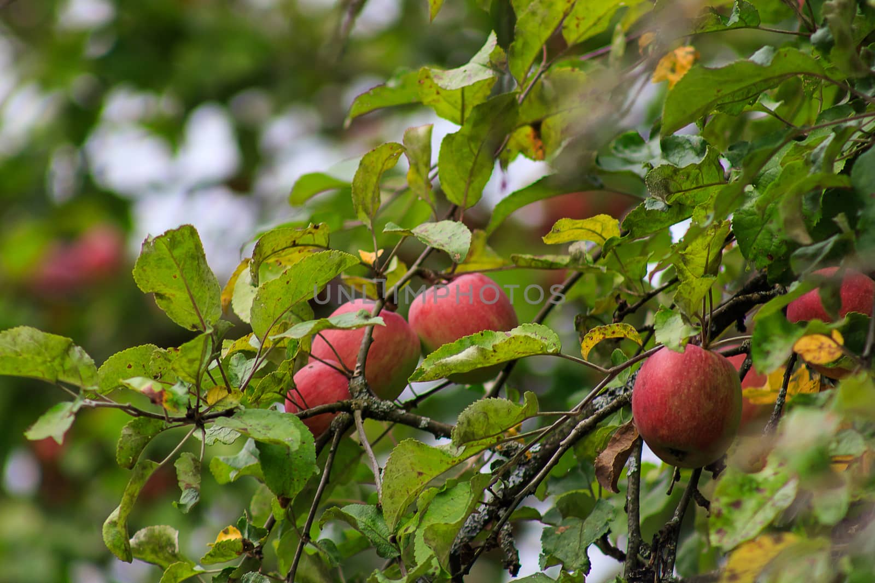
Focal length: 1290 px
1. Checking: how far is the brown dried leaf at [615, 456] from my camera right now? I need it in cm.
80.3 cm.
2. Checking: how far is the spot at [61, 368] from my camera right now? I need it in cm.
71.0 cm.
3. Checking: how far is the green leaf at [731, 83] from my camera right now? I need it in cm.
69.7 cm.
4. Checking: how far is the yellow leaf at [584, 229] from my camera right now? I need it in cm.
85.7 cm.
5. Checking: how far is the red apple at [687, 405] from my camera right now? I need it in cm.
76.0 cm.
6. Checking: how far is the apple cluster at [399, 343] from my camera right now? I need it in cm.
92.4 cm.
